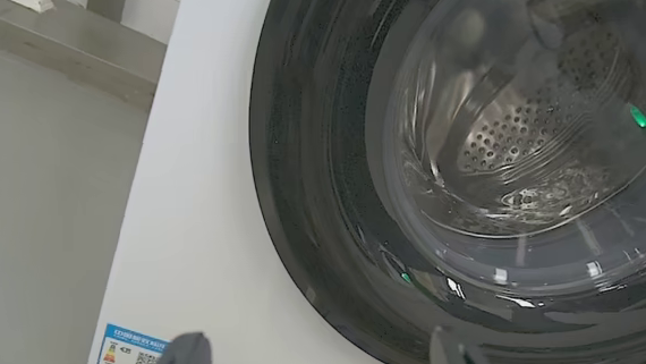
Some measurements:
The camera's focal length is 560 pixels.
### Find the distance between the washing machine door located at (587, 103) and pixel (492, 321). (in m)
The distance is about 0.193 meters.

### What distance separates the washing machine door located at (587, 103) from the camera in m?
Estimated at 0.445 meters.

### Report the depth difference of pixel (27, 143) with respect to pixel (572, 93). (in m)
Pixel (27, 143) sits 0.472 meters further back.

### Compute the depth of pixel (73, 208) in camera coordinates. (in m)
Around 0.816 meters.

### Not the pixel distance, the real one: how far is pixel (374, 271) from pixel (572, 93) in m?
I'd say 0.209 meters.

